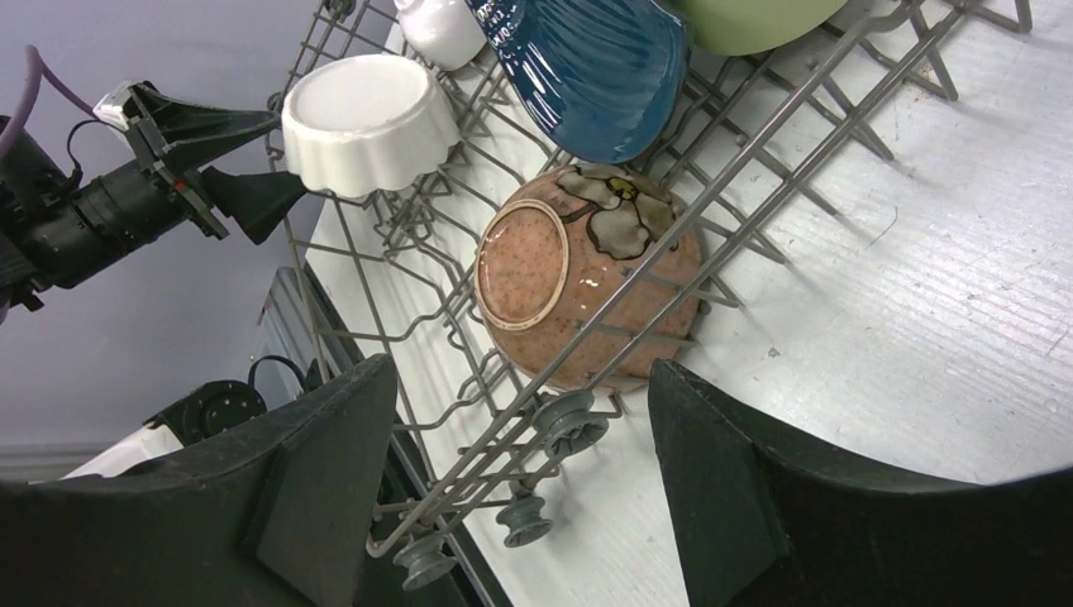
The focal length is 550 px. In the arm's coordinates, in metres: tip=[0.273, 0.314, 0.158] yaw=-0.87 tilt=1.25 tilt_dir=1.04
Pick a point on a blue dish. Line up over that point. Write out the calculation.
Blue dish: at (590, 53)
Spot straight below the gripper: (759, 396)
Error right in the image ≈ -0.047 m
Error up in the image ≈ 0.177 m
Image right, in the arm's axes = (cos(yaw), sin(yaw)) = (cos(-0.87), sin(-0.87)) = (0.645, -0.764)
Image up, in the arm's axes = (-sin(yaw), cos(yaw)) = (0.764, 0.645)
Move = error right * image right + error up * image up = -0.047 * (0.645, -0.764) + 0.177 * (0.764, 0.645) = (0.105, 0.150) m
New position = tip + move = (0.273, 0.314) + (0.105, 0.150) = (0.378, 0.464) m
Distance to move = sqrt(0.105^2 + 0.150^2) = 0.183 m
Lined up before moving (within 0.02 m)? 0.183 >= 0.02, so no
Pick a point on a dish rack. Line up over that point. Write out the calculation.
Dish rack: at (542, 424)
Spot straight below the gripper: (759, 396)
Error right in the image ≈ -0.056 m
Error up in the image ≈ -0.013 m
Image right, in the arm's axes = (cos(yaw), sin(yaw)) = (cos(-0.87), sin(-0.87)) = (0.645, -0.764)
Image up, in the arm's axes = (-sin(yaw), cos(yaw)) = (0.764, 0.645)
Move = error right * image right + error up * image up = -0.056 * (0.645, -0.764) + (-0.013) * (0.764, 0.645) = (-0.046, 0.034) m
New position = tip + move = (0.273, 0.314) + (-0.046, 0.034) = (0.227, 0.348) m
Distance to move = sqrt((-0.046)^2 + 0.034^2) = 0.057 m
Lined up before moving (within 0.02 m)? 0.057 >= 0.02, so no
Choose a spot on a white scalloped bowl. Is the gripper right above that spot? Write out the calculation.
White scalloped bowl: at (370, 129)
Spot straight below the gripper: (759, 396)
Error right in the image ≈ -0.222 m
Error up in the image ≈ 0.194 m
Image right, in the arm's axes = (cos(yaw), sin(yaw)) = (cos(-0.87), sin(-0.87)) = (0.645, -0.764)
Image up, in the arm's axes = (-sin(yaw), cos(yaw)) = (0.764, 0.645)
Move = error right * image right + error up * image up = -0.222 * (0.645, -0.764) + 0.194 * (0.764, 0.645) = (0.005, 0.295) m
New position = tip + move = (0.273, 0.314) + (0.005, 0.295) = (0.278, 0.609) m
Distance to move = sqrt(0.005^2 + 0.295^2) = 0.295 m
Lined up (within 0.02 m)? 0.295 >= 0.02, so no
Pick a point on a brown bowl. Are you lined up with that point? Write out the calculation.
Brown bowl: at (571, 233)
Spot straight below the gripper: (759, 396)
Error right in the image ≈ -0.047 m
Error up in the image ≈ 0.073 m
Image right, in the arm's axes = (cos(yaw), sin(yaw)) = (cos(-0.87), sin(-0.87)) = (0.645, -0.764)
Image up, in the arm's axes = (-sin(yaw), cos(yaw)) = (0.764, 0.645)
Move = error right * image right + error up * image up = -0.047 * (0.645, -0.764) + 0.073 * (0.764, 0.645) = (0.025, 0.083) m
New position = tip + move = (0.273, 0.314) + (0.025, 0.083) = (0.298, 0.397) m
Distance to move = sqrt(0.025^2 + 0.083^2) = 0.087 m
Lined up (within 0.02 m)? 0.087 >= 0.02, so no
